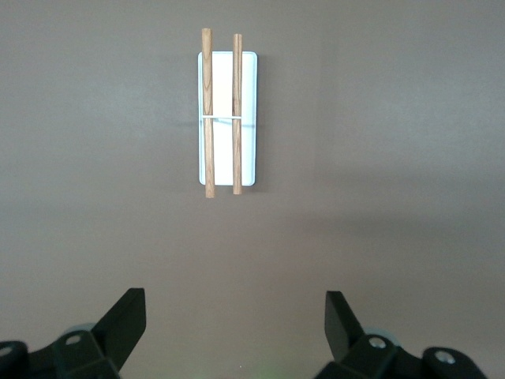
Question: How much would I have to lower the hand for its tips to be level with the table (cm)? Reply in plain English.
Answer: I'd estimate 43 cm.

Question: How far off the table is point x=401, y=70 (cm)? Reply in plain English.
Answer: It's 0 cm up.

